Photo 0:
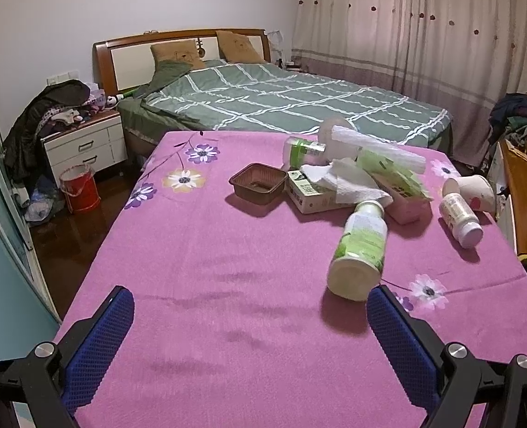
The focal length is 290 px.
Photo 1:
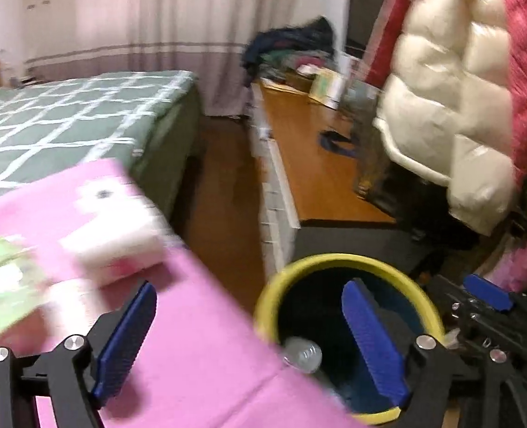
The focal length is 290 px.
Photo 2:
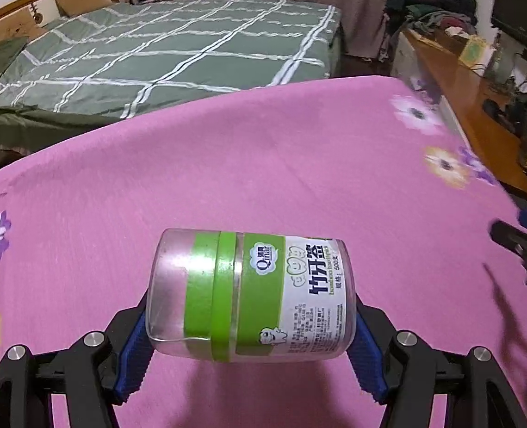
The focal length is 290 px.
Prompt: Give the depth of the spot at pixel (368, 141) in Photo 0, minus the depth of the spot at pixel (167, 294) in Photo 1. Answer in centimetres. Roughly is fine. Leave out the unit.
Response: 13

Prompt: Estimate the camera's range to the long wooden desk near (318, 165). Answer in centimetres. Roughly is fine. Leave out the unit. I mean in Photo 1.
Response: 87

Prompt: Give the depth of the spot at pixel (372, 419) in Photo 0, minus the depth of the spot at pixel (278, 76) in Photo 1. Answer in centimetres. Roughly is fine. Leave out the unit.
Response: -164

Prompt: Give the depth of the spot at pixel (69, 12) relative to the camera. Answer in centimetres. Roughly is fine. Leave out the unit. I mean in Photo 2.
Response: 138

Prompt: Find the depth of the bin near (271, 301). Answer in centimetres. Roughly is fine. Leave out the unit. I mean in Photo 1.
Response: 31

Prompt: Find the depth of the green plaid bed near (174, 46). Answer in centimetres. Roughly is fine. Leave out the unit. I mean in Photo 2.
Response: 95

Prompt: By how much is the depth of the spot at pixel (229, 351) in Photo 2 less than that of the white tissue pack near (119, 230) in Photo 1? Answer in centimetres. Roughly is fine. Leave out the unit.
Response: 14

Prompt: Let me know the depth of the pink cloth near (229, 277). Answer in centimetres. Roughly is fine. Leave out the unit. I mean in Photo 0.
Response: 29

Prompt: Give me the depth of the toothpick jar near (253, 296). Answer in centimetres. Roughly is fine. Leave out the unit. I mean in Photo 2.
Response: 9

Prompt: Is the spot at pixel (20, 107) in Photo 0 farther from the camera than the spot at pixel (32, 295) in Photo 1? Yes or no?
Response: yes

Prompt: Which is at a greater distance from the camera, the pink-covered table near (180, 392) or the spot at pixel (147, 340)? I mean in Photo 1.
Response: spot at pixel (147, 340)

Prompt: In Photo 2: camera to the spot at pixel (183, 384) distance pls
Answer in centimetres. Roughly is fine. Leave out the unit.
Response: 14

